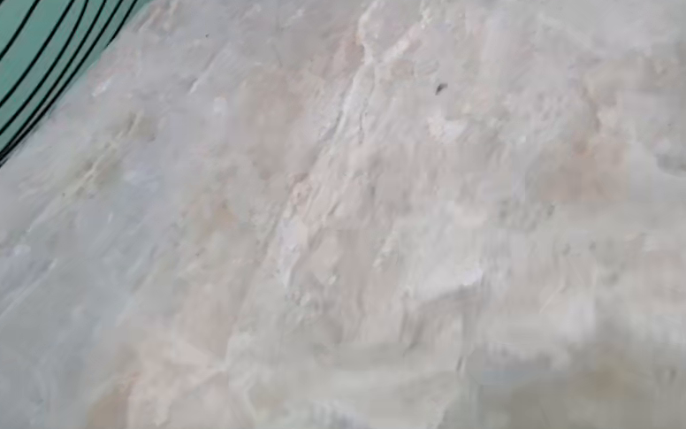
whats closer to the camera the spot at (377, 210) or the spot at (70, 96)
the spot at (377, 210)
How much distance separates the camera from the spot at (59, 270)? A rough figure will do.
22 cm
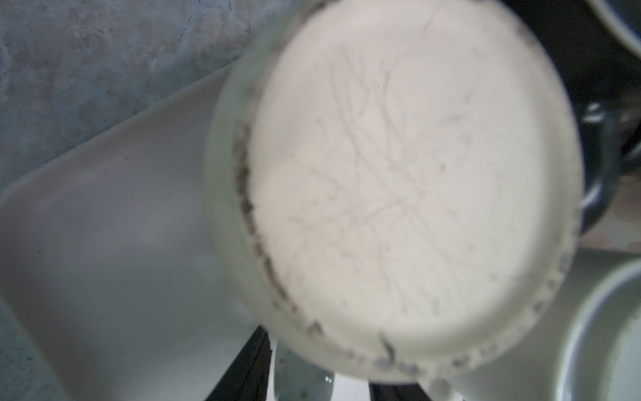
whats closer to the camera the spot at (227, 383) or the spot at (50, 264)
the spot at (227, 383)
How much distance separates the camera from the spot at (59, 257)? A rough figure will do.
11 cm
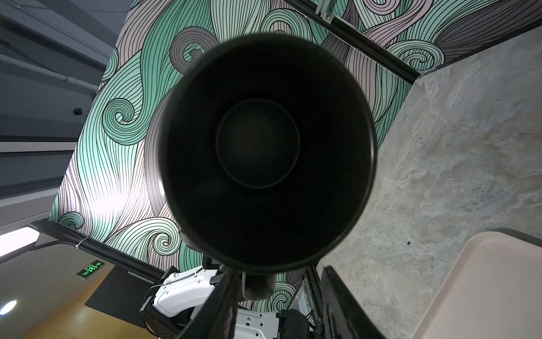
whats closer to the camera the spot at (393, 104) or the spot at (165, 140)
the spot at (165, 140)
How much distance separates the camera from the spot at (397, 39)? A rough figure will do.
59 cm
